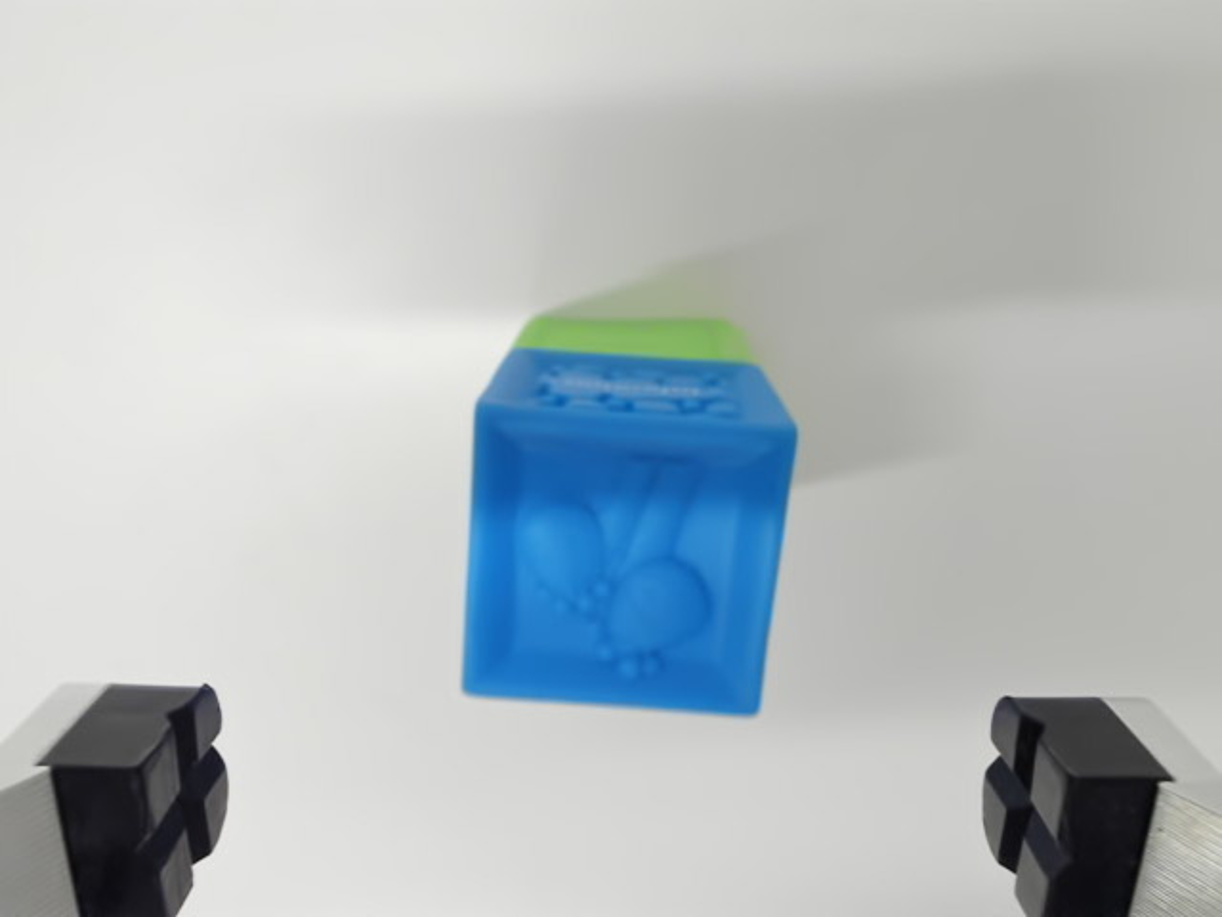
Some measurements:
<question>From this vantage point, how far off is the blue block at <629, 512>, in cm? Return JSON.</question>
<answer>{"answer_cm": 16.5}</answer>
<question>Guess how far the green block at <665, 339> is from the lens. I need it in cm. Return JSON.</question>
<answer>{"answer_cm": 23.8}</answer>
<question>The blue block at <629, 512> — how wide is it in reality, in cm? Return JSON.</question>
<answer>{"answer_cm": 5.2}</answer>
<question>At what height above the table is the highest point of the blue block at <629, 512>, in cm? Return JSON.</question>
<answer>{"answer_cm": 10.6}</answer>
